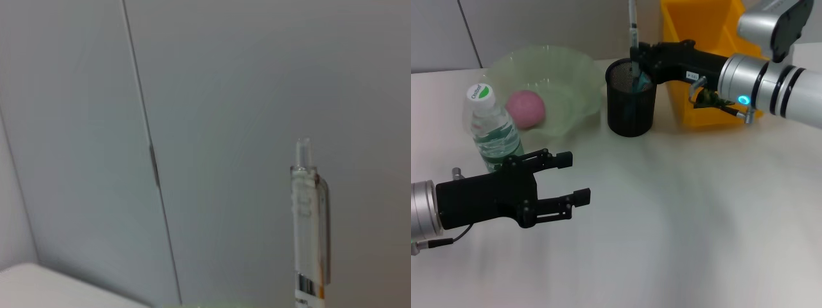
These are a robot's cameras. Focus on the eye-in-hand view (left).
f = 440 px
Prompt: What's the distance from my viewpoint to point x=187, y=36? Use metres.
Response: Looks like 0.381 m.

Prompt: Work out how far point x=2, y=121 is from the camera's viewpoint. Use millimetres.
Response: 724 mm.

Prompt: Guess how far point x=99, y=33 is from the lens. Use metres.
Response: Close to 0.469 m.

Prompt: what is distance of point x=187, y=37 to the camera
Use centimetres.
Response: It's 38.1 cm away.

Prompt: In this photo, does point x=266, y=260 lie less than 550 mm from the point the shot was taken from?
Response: yes

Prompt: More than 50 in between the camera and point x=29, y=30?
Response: no

